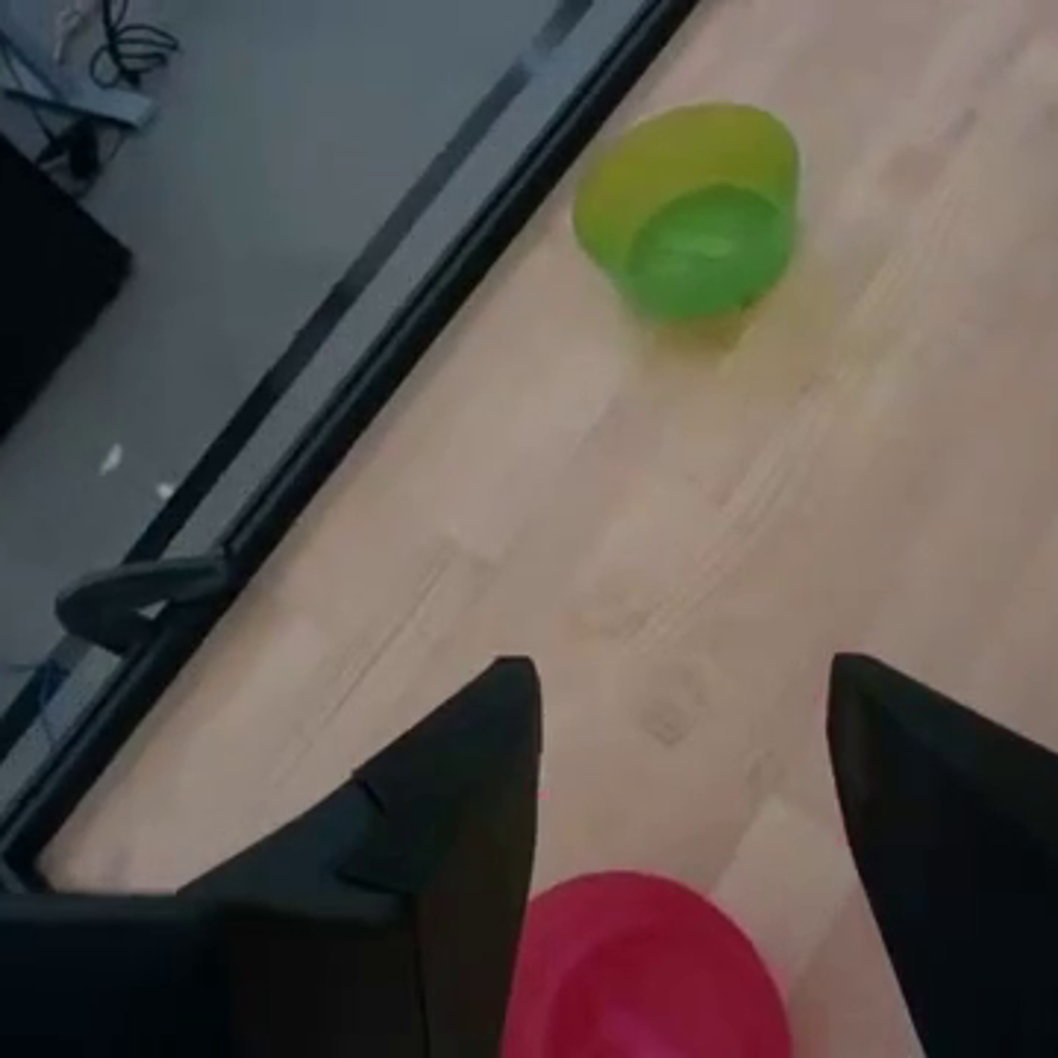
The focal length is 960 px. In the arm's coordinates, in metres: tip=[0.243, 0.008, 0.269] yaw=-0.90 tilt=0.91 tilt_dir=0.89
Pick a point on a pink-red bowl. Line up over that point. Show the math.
Pink-red bowl: at (645, 965)
Where the gripper would land: (850, 966)
Offset right in the image ≈ -0.077 m
Offset up in the image ≈ 0.003 m
Image right, in the arm's axes = (cos(yaw), sin(yaw)) = (cos(-0.90), sin(-0.90)) = (0.622, -0.783)
Image up, in the arm's axes = (-sin(yaw), cos(yaw)) = (0.783, 0.622)
Move = offset right · image right + offset up · image up = -0.077 · (0.622, -0.783) + 0.003 · (0.783, 0.622) = (-0.046, 0.062) m
New position = tip + move = (0.243, 0.008) + (-0.046, 0.062) = (0.197, 0.070) m
Length of the move = √((-0.046)² + 0.062²) = 0.077 m
Lined up before the move (within 0.02 m)? 0.077 ≥ 0.02, so no
